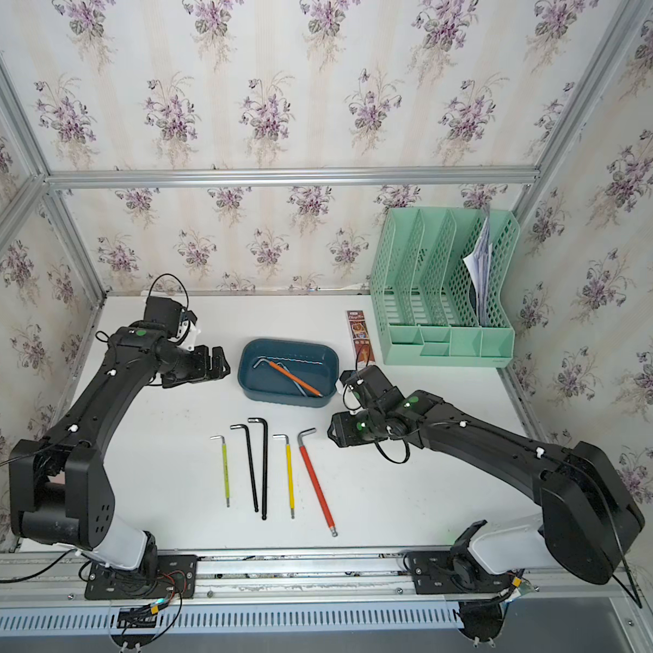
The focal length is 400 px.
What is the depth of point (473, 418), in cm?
56.4
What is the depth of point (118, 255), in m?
1.163
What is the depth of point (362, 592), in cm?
73.7
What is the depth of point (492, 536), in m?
0.608
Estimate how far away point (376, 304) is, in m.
1.190
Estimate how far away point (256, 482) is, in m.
0.864
